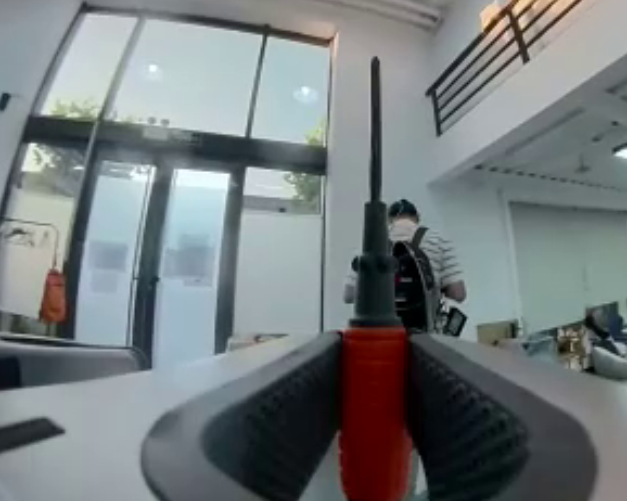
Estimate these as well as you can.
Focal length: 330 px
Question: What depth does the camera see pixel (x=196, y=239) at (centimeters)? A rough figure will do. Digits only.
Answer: 344

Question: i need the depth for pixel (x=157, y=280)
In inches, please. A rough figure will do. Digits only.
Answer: 131

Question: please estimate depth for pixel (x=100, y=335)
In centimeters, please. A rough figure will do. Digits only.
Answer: 316

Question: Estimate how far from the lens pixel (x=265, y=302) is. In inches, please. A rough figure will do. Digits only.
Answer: 139

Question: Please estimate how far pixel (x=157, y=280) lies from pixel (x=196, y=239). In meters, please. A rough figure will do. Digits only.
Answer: 0.57

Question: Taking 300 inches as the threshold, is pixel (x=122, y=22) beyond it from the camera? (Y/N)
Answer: N.

